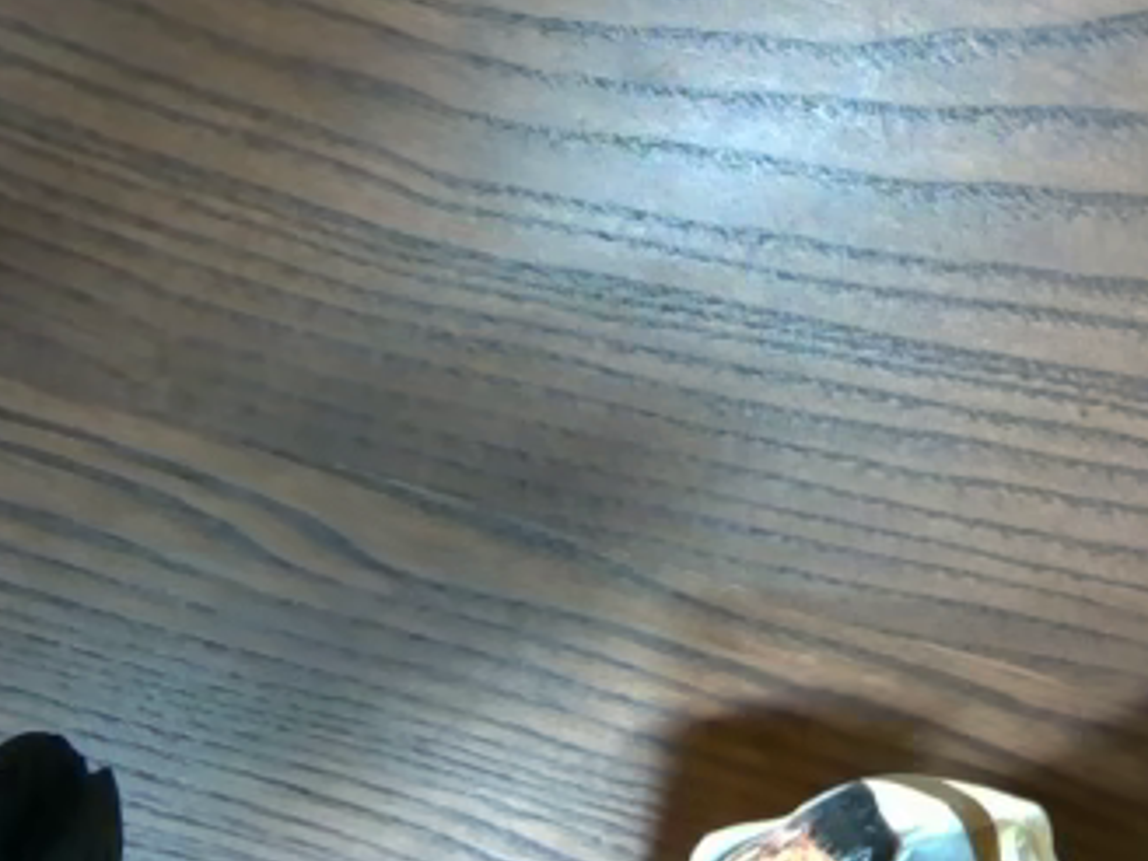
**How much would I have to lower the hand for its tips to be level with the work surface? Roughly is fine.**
around 10 cm

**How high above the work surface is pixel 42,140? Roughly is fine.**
around 0 cm

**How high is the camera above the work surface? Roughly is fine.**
around 18 cm

